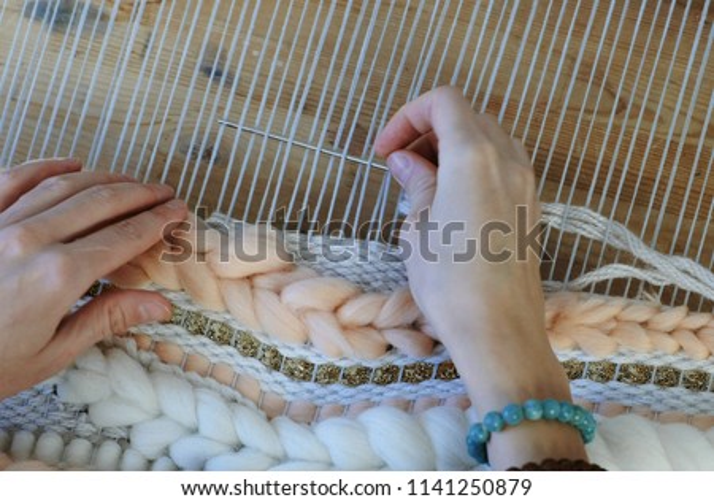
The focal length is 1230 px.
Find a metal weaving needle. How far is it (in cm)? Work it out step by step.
Position in the image: (305, 145)
Edges: (218, 121), (387, 168)
Size in pixels = sqrt((387 - 218)**2 + (168 - 121)**2) = 175 px
True size ~ 10.7 cm
Distance from the camera = focal length * true size / size in pixels = 1230 * 10.7 / 175 = 75.2 cm
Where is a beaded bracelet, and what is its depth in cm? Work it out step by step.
Position in the image: (530, 414)
Edges: (467, 435), (587, 411)
Size in pixels = sqrt((587 - 467)**2 + (435 - 411)**2) = 122 px
True size ~ 5.9 cm
Distance from the camera = focal length * true size / size in pixels = 1230 * 5.9 / 122 = 59.5 cm
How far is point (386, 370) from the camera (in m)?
0.686
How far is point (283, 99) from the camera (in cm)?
76.6
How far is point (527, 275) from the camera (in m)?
0.628
